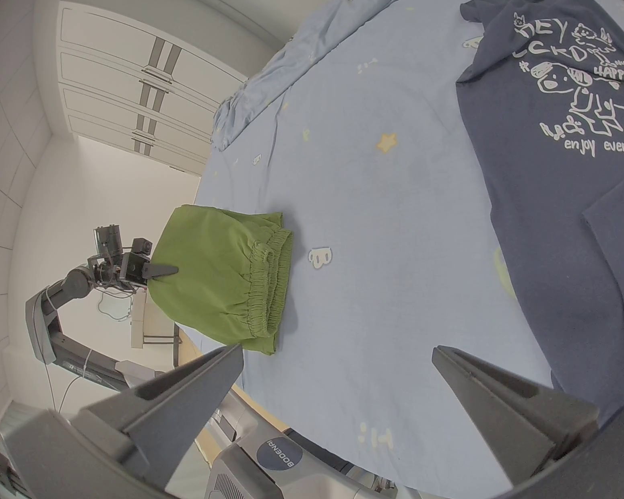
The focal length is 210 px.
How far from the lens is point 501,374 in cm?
4.7

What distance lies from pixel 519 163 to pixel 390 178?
153 millimetres

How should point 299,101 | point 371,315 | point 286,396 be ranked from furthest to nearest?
1. point 299,101
2. point 286,396
3. point 371,315

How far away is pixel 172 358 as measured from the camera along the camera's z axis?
2.872 meters

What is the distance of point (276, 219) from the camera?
0.403 metres

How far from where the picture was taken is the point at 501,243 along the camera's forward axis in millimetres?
142

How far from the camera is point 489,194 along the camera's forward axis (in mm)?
157

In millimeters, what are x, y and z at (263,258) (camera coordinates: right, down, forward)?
(-79, 14, 337)

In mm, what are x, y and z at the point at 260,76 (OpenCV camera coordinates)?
(-223, -686, 678)

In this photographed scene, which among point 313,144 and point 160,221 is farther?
point 160,221

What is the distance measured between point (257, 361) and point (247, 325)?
0.125 m

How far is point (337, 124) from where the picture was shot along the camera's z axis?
360mm

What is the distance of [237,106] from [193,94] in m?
0.678

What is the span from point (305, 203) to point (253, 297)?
0.185 meters

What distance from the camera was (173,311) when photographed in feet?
1.062

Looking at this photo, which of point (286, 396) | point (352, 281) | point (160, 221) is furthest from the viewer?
point (160, 221)

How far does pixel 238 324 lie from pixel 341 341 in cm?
17.4

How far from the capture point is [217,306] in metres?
0.328

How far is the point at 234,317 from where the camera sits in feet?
1.070

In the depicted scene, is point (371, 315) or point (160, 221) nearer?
point (371, 315)

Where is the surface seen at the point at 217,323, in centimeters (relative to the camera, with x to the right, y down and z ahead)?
(-15.9, 12.3, 32.6)

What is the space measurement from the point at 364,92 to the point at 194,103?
5.121 feet

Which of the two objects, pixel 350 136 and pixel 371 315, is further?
pixel 350 136
